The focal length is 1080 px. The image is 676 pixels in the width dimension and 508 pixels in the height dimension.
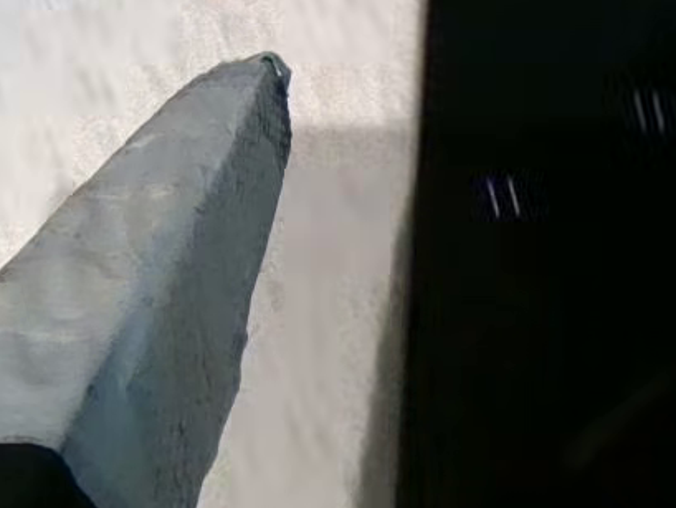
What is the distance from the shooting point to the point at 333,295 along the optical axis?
0.19 m

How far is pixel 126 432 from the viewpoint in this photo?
8.4cm

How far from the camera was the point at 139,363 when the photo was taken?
8.5cm

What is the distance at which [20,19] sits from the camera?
217mm

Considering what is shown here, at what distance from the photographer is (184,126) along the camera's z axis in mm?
105

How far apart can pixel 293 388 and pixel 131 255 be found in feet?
0.33

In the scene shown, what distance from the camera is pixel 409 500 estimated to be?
176mm

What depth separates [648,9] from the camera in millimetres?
191

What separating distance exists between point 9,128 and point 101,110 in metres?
0.02

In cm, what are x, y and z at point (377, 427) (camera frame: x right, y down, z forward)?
(0.7, 2.8, 18.1)

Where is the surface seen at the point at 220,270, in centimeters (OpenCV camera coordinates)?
(-1.0, 0.1, 10.0)

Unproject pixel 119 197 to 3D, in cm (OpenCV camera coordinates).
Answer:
(-1.7, -0.5, 9.6)

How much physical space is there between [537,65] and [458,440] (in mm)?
68

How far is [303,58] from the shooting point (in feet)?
0.67

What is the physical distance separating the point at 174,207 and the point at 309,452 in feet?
0.32

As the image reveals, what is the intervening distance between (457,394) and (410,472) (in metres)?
0.01

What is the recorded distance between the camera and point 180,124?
0.10 m
